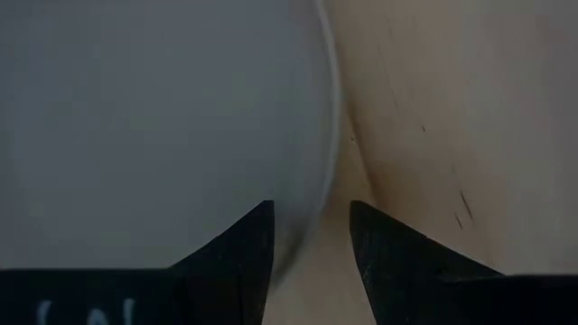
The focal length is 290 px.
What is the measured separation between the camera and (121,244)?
131 mm

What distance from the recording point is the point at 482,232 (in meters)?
0.115

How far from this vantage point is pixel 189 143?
124 millimetres

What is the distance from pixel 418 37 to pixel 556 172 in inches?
2.88

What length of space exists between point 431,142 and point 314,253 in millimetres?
65

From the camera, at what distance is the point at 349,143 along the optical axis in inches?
4.56

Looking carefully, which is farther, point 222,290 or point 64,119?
point 64,119

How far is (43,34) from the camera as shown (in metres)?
0.125

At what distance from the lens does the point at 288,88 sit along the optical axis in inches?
4.54

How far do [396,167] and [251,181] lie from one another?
2.29 inches

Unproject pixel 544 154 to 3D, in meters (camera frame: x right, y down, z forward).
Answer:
(0.095, -0.004, 0.109)

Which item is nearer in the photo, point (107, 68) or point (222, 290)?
point (222, 290)

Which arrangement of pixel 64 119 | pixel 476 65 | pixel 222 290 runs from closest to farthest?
pixel 222 290 → pixel 476 65 → pixel 64 119

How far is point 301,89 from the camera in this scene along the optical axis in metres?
0.115

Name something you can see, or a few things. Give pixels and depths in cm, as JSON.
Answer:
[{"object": "plate", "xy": [154, 117], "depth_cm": 12.4}]

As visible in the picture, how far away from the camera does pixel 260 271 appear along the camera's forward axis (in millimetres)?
77

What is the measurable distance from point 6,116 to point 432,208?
19.1cm

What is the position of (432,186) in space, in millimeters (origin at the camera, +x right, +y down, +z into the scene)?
(55, 8, 115)
